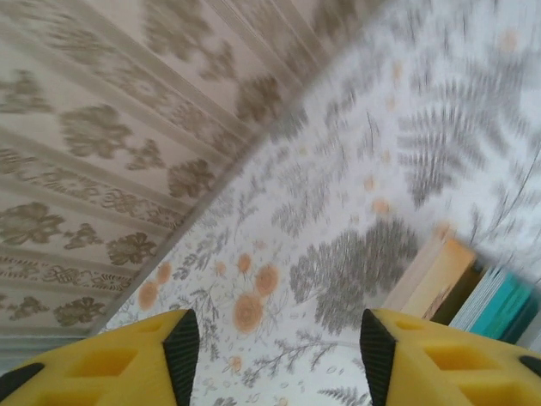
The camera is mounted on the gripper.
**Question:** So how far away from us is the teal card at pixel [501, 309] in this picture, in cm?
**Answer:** 19.5

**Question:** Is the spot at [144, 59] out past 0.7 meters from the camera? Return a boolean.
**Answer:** False

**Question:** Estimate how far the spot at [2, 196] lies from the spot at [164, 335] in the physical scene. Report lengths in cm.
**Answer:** 38.1

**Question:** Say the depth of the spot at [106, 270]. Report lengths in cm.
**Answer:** 49.4

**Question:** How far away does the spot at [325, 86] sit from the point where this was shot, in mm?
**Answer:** 403

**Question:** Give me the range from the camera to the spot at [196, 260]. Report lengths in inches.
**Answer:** 17.2

